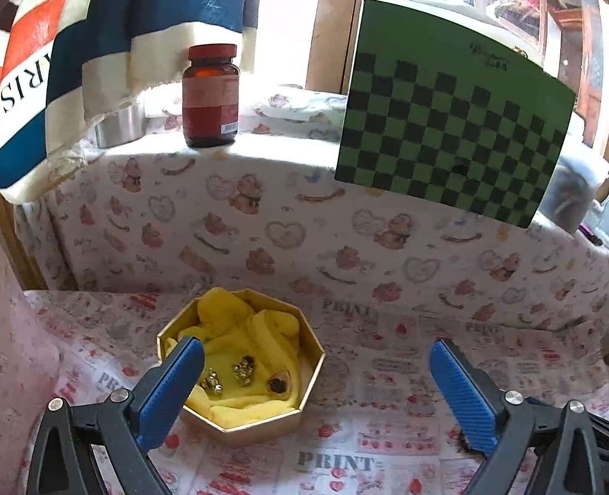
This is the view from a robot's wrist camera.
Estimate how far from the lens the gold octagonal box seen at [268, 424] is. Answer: 13.6 cm
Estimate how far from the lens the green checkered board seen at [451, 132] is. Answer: 14.6 cm
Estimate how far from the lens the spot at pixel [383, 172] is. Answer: 17.4 cm
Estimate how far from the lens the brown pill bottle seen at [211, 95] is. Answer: 20.2 cm
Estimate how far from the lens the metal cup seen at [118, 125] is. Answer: 24.3 cm
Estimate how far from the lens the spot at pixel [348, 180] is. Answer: 18.2 cm
